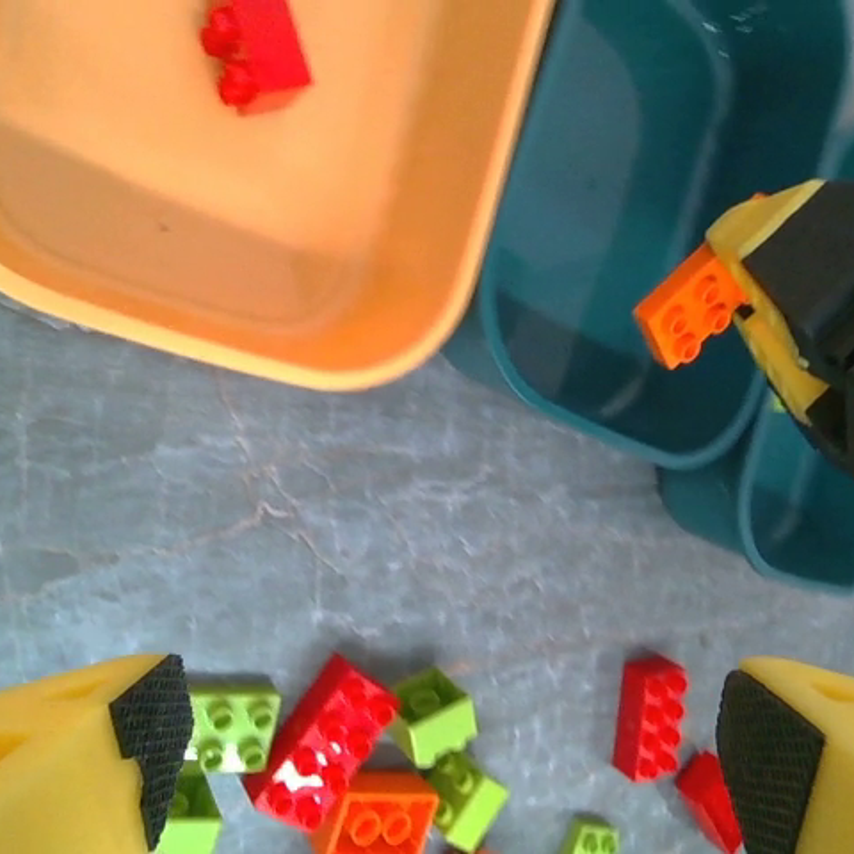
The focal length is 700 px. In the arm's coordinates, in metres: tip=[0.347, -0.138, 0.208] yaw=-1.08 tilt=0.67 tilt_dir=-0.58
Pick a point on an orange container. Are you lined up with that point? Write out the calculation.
Orange container: pixel (152, 196)
Spot straight below the gripper: (157, 464)
Offset right in the picture ≈ 0.005 m
Offset up in the picture ≈ 0.094 m
Picture right, in the arm's axes = (cos(yaw), sin(yaw)) = (cos(-1.08), sin(-1.08)) = (0.471, -0.882)
Picture up, in the arm's axes = (-sin(yaw), cos(yaw)) = (0.882, 0.471)
Move = offset right × picture right + offset up × picture up = 0.005 × (0.471, -0.882) + 0.094 × (0.882, 0.471) = (0.085, 0.040) m
Goal = tip + move = (0.347, -0.138) + (0.085, 0.040) = (0.432, -0.098) m
Length of the move = √(0.085² + 0.040²) = 0.094 m
Lined up (within 0.02 m)? 0.094 ≥ 0.02, so no
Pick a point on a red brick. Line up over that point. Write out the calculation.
Red brick: pixel (255, 45)
Spot straight below the gripper: (157, 464)
Offset right in the picture ≈ 0.033 m
Offset up in the picture ≈ 0.136 m
Picture right, in the arm's axes = (cos(yaw), sin(yaw)) = (cos(-1.08), sin(-1.08)) = (0.471, -0.882)
Picture up, in the arm's axes = (-sin(yaw), cos(yaw)) = (0.882, 0.471)
Move = offset right × picture right + offset up × picture up = 0.033 × (0.471, -0.882) + 0.136 × (0.882, 0.471) = (0.135, 0.035) m
Goal = tip + move = (0.347, -0.138) + (0.135, 0.035) = (0.482, -0.103) m
Length of the move = √(0.135² + 0.035²) = 0.139 m
Lined up to begin with (within 0.02 m)? 0.139 ≥ 0.02, so no
